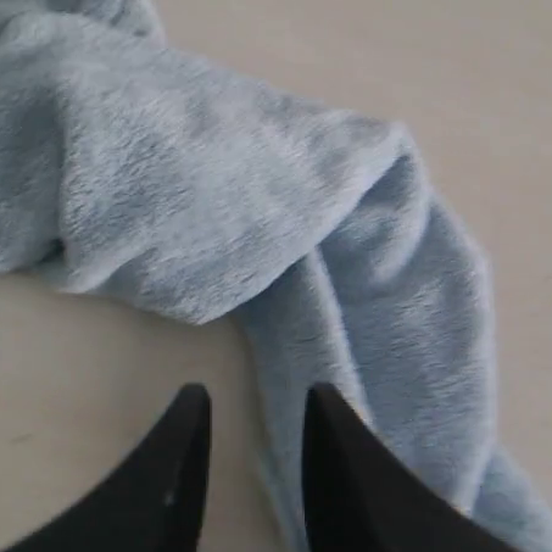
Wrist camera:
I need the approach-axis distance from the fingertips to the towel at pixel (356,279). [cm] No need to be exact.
17cm.
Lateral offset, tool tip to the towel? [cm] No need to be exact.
5cm right.
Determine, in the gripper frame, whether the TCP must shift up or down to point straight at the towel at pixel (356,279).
Down.
